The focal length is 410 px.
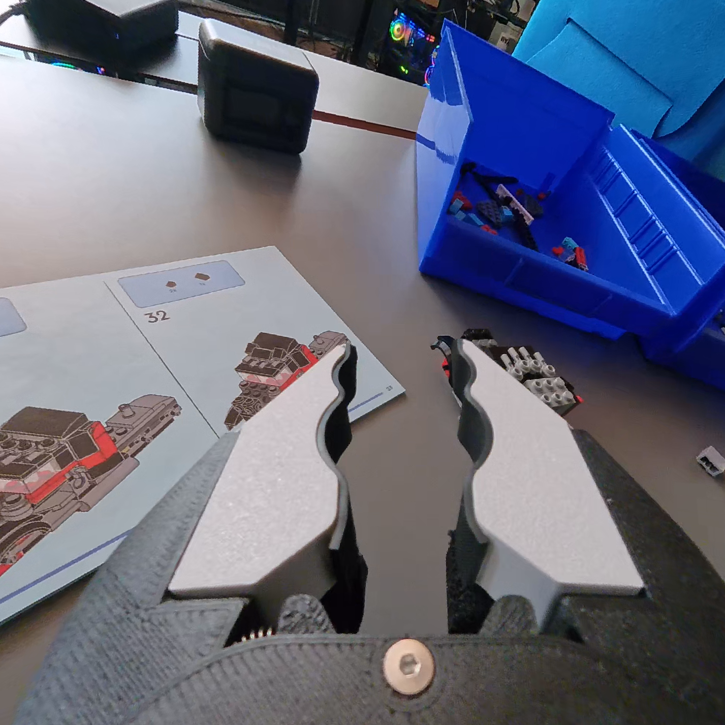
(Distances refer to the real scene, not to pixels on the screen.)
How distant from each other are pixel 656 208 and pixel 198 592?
17.05 inches

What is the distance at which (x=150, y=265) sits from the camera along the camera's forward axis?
226mm

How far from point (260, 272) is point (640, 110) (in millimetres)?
519

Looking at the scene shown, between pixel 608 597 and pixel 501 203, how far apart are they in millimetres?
444

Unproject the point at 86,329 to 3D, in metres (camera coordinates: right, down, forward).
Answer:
(-0.115, -0.012, 0.190)

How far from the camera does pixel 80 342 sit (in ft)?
0.609

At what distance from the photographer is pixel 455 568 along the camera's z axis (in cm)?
16.5

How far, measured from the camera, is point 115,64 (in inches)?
13.98

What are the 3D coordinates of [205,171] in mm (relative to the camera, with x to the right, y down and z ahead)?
(-101, -125, 297)

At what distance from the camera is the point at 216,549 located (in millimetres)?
70

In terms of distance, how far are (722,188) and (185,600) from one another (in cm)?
66.2

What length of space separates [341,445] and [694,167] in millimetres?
584

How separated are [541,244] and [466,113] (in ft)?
0.683

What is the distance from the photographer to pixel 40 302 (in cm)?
19.3

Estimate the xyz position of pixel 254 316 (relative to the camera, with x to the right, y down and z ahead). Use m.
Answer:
(-0.054, -0.023, 0.226)

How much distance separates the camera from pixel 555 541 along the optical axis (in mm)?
64

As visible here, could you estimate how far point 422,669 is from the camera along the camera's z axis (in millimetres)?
48

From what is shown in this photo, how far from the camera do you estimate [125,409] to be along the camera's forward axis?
0.172 meters
